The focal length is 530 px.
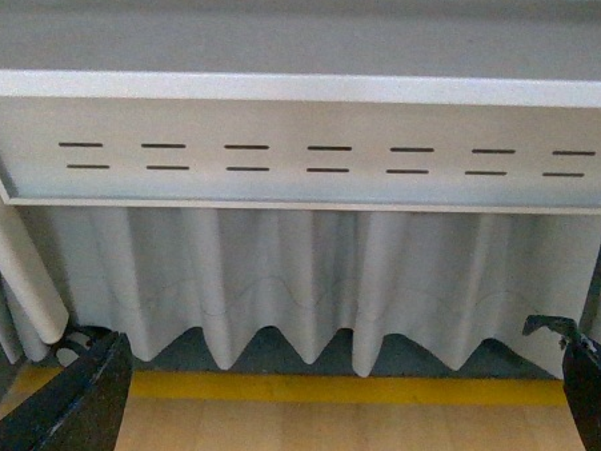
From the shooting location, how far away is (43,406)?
0.08m

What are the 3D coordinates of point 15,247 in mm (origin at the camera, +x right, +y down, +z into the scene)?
(-335, 26, 615)

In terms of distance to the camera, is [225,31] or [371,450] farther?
[371,450]

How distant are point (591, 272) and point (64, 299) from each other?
0.74 metres

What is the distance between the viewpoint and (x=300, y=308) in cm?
77.5

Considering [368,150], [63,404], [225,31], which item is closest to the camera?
[63,404]

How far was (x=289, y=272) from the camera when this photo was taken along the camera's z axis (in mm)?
764

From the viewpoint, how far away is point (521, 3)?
56.5 centimetres

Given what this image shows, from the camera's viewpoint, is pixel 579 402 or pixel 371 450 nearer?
pixel 579 402

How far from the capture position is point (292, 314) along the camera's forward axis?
2.602 ft

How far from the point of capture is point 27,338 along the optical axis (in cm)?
77.1

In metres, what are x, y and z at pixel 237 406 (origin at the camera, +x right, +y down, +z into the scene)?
(-0.091, 0.262, 0.771)

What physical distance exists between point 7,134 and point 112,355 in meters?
0.52

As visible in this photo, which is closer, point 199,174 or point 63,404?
point 63,404

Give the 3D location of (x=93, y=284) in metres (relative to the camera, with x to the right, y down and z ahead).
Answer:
(-0.303, 0.087, 0.772)

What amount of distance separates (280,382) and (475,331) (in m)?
0.31

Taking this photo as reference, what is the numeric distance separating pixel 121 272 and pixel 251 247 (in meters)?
0.18

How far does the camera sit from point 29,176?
0.56 metres

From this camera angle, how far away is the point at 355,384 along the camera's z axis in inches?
31.84

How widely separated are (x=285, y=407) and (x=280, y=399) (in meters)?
0.02

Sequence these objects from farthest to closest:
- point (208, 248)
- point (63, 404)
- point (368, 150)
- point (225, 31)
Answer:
point (208, 248), point (368, 150), point (225, 31), point (63, 404)

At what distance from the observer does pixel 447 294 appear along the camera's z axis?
0.78m

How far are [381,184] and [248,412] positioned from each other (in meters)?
0.39
